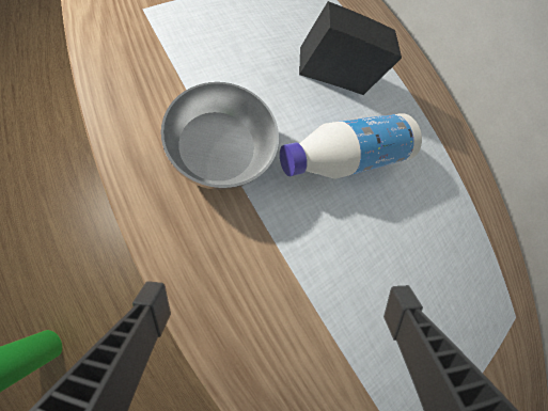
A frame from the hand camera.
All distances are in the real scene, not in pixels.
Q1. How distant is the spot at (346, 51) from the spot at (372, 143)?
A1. ~11.0 centimetres

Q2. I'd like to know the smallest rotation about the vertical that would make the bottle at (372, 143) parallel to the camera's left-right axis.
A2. ~20 deg

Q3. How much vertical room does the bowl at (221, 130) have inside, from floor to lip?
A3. ~3.1 centimetres

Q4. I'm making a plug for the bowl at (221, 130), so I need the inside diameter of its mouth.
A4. ~10.0 centimetres

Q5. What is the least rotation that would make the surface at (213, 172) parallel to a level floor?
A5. ~0 deg

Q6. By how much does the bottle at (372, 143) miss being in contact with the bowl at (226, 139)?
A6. ~0.6 centimetres

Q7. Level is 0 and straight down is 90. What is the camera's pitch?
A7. ~68 deg

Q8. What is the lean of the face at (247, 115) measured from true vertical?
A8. ~34 deg

